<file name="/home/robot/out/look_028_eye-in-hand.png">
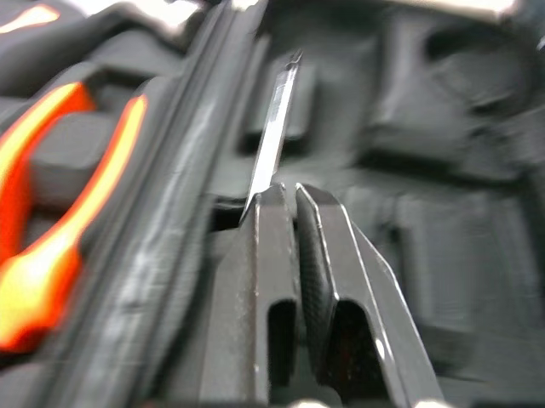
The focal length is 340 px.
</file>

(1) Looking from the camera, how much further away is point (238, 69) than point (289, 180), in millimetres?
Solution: Approximately 22 millimeters.
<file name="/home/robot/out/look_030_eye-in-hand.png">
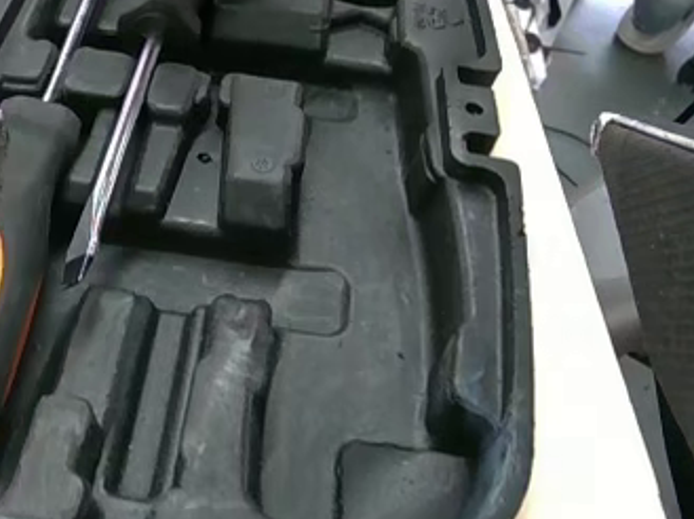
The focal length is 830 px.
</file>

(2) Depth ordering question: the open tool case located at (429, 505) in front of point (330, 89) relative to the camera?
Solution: Yes
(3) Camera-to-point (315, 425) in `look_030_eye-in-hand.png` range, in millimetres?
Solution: Depth: 172 millimeters.
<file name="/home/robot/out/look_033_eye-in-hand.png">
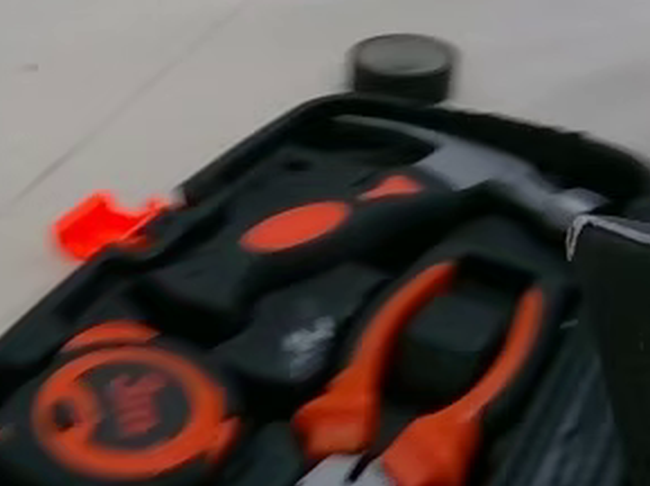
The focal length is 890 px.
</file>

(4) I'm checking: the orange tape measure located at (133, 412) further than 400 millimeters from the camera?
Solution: No
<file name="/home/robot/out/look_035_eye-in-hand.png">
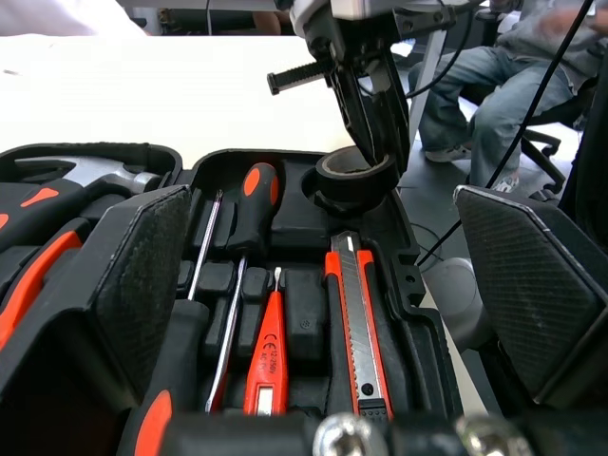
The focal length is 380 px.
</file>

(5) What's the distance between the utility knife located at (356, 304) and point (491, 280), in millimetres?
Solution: I'd say 117 millimeters.
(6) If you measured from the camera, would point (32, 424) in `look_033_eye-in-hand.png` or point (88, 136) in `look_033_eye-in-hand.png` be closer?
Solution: Point (32, 424) in `look_033_eye-in-hand.png` is nearer the lens.
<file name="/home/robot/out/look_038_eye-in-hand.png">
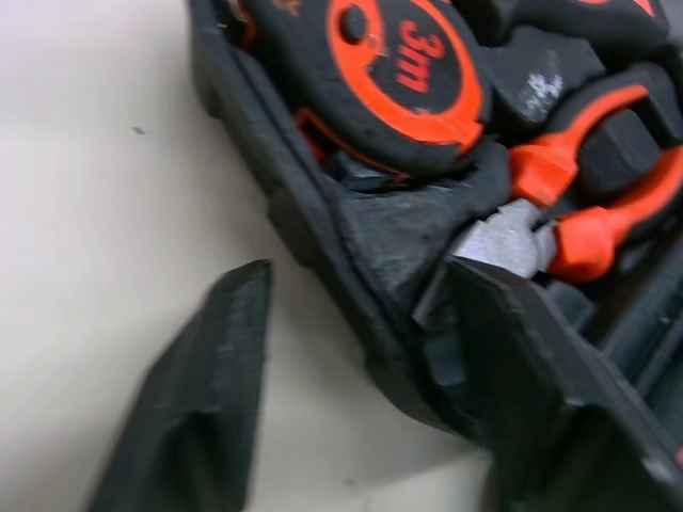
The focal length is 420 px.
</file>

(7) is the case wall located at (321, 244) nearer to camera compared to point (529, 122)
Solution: Yes
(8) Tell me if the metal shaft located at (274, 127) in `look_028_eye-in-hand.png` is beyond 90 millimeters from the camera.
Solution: Yes
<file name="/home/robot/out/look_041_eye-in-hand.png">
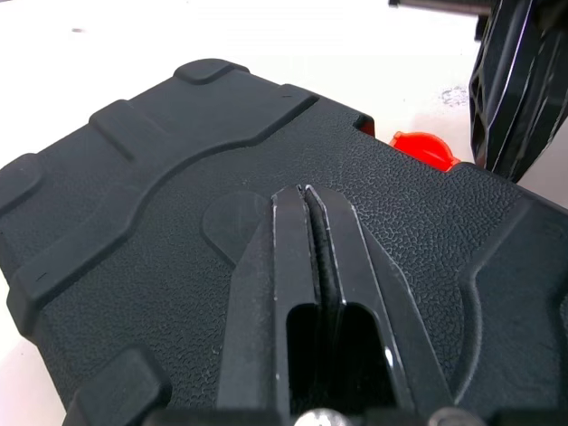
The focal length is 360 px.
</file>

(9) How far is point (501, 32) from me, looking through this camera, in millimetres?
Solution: Point (501, 32) sits about 115 millimeters away.
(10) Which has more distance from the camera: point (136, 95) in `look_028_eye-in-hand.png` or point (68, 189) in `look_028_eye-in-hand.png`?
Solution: Point (136, 95) in `look_028_eye-in-hand.png` is the farther one.
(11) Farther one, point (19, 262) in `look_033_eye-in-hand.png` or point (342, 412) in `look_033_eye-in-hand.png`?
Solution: Probably point (19, 262) in `look_033_eye-in-hand.png`.
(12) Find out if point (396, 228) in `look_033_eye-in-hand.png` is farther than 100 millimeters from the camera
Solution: Yes
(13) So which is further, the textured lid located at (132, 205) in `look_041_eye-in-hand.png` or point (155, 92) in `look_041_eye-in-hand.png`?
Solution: Point (155, 92) in `look_041_eye-in-hand.png`.
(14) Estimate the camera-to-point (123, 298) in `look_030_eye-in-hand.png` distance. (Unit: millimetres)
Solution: Approximately 179 millimeters.
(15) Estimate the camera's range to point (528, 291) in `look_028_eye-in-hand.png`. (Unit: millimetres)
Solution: Estimated at 107 millimeters.
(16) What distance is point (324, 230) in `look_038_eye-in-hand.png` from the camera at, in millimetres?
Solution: Close to 91 millimeters.
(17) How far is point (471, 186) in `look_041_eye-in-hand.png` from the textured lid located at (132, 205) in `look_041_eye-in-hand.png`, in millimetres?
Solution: About 113 millimeters, straight-line.
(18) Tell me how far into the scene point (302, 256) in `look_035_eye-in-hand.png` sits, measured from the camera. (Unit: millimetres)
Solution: Around 228 millimeters.
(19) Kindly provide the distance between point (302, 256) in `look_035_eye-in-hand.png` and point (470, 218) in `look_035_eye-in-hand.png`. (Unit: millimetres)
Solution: About 144 millimeters, straight-line.
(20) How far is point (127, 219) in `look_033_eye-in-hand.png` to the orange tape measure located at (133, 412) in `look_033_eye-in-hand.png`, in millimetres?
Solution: Approximately 124 millimeters.
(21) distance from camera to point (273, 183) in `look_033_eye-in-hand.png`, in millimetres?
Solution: Somewhere near 333 millimeters.
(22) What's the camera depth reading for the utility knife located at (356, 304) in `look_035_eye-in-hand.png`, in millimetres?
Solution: I'd say 194 millimeters.
